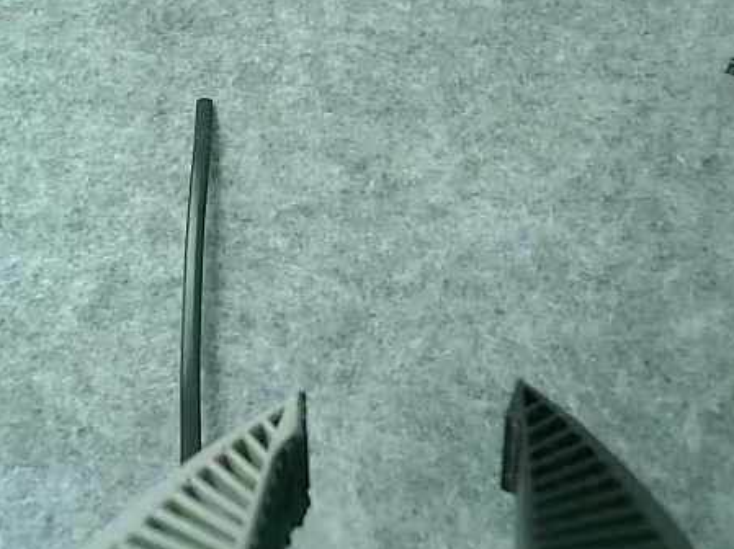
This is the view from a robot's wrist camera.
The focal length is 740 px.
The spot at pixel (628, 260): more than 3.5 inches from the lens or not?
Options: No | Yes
Yes

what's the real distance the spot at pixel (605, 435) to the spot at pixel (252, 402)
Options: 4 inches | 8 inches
4 inches

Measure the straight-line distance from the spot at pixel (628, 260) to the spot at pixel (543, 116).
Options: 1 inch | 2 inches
2 inches

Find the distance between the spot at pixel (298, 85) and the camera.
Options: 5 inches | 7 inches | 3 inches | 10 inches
10 inches

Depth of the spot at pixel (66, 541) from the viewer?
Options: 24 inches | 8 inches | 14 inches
8 inches

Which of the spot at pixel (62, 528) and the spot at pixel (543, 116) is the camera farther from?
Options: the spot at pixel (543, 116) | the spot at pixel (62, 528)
the spot at pixel (543, 116)

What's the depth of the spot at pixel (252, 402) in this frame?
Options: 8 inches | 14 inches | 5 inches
8 inches

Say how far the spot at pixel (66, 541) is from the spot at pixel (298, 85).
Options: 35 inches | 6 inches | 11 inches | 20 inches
6 inches

